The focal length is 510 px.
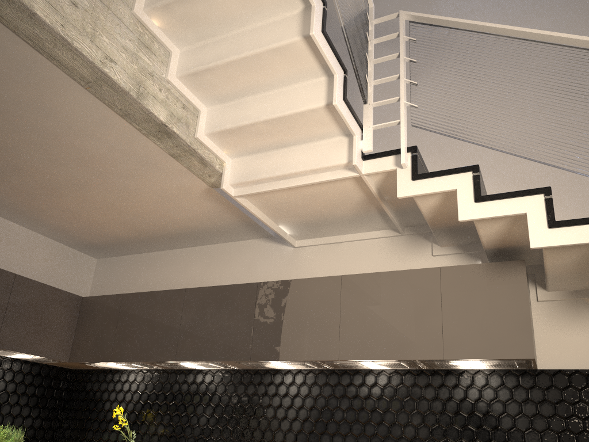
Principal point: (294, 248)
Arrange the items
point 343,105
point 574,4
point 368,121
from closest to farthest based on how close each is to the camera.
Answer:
1. point 343,105
2. point 368,121
3. point 574,4

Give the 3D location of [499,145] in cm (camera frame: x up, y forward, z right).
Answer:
(48, 239, 96)

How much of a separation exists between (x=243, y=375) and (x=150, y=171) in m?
1.56

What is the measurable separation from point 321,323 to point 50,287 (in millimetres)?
2159

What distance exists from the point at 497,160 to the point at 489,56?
95 centimetres

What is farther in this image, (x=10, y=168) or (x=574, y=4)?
(x=574, y=4)

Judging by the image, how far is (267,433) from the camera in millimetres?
3391

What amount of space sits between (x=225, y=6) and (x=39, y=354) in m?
2.79

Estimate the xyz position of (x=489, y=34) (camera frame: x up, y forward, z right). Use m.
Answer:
(1.11, 2.62, 1.01)

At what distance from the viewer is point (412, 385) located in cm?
309

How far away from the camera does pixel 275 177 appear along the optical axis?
115 inches

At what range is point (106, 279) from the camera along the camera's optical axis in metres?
4.61

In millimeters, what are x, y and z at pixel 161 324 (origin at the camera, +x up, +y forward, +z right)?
(-542, 3673, -956)

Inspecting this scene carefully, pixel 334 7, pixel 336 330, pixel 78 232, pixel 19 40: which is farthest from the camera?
pixel 334 7

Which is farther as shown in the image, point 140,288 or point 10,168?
point 140,288

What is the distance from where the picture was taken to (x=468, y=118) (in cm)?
251

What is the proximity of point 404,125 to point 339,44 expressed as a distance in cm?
206

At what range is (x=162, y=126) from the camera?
8.63 feet

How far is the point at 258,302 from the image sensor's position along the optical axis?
338cm

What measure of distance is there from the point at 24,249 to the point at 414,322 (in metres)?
3.13

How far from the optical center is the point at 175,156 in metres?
2.91

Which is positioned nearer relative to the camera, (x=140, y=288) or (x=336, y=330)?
(x=336, y=330)

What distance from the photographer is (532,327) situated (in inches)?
111
